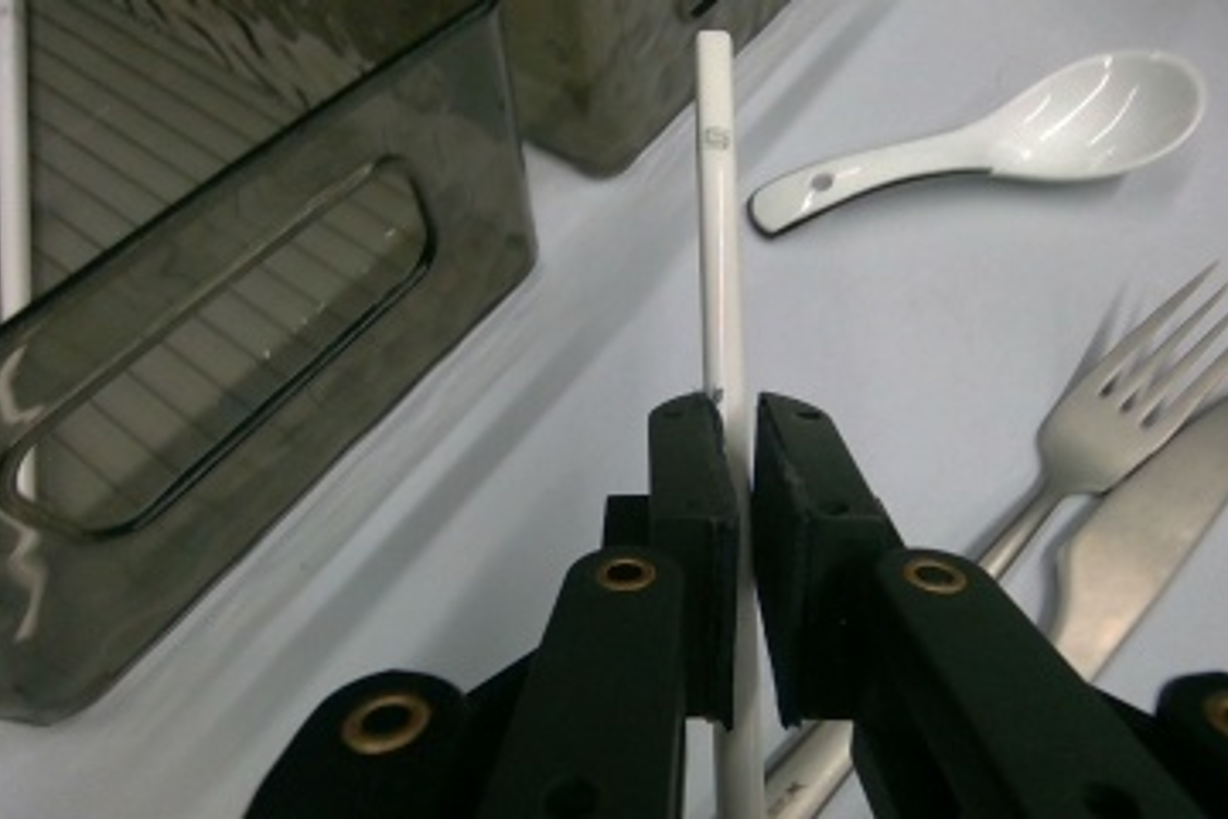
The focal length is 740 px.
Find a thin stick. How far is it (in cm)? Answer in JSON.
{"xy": [735, 742], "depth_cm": 9.1}
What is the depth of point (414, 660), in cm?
15.3
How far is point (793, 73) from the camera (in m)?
0.245
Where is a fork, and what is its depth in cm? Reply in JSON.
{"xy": [1117, 418], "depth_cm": 18.1}
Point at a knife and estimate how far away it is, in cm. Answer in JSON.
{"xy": [1123, 554], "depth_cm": 16.5}
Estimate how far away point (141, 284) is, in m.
0.108
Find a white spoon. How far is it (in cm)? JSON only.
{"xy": [1106, 110], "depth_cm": 21.9}
